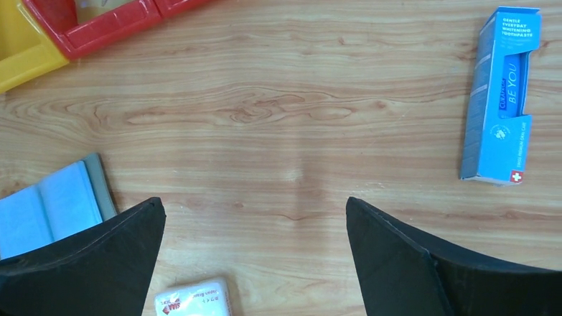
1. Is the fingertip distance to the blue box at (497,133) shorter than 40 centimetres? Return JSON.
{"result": true}
